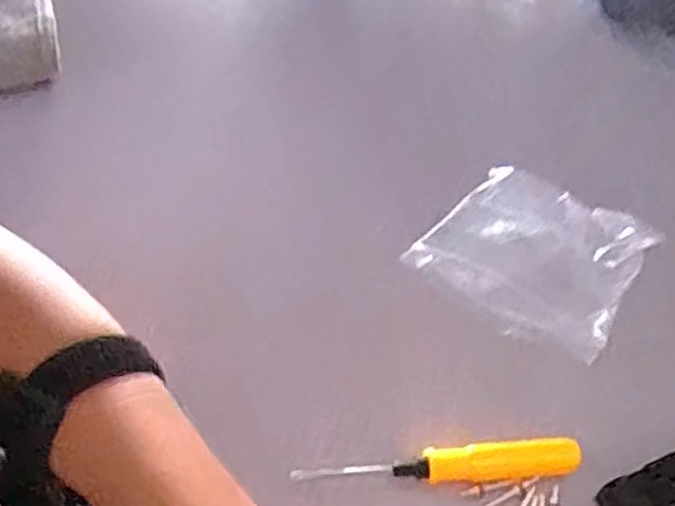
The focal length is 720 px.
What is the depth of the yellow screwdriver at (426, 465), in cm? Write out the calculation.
Opposite edges: (291, 480), (582, 457)
Real size across the view: about 13.2 cm
Size in pixels = sqrt((582 - 291)^2 + (480 - 457)^2) = 292 px
Distance from the camera = focal length * real size / size in pixels = 720 * 13.2 / 292 = 32.5 cm
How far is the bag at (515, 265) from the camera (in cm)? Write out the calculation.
Opposite edges: (415, 241), (607, 343)
Real size across the view: about 11.7 cm
Size in pixels = sqrt((607 - 415)^2 + (343 - 241)^2) = 217 px
Distance from the camera = focal length * real size / size in pixels = 720 * 11.7 / 217 = 38.8 cm
